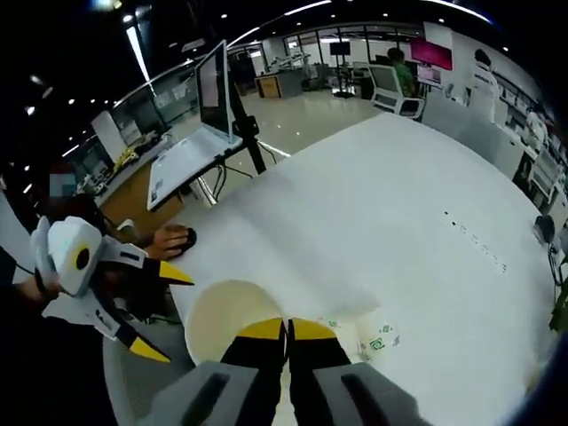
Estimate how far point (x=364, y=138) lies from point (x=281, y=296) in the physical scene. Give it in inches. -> 23.7 in
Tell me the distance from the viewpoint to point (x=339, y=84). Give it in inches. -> 133.7 in
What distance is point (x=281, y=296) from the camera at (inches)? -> 12.1 in
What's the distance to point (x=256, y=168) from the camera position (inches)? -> 24.2 in
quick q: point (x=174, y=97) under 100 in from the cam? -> No
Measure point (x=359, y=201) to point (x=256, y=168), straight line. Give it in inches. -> 14.5 in
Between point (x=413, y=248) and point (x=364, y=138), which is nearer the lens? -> Point (x=413, y=248)
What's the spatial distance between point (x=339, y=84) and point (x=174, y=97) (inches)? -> 183.4 in
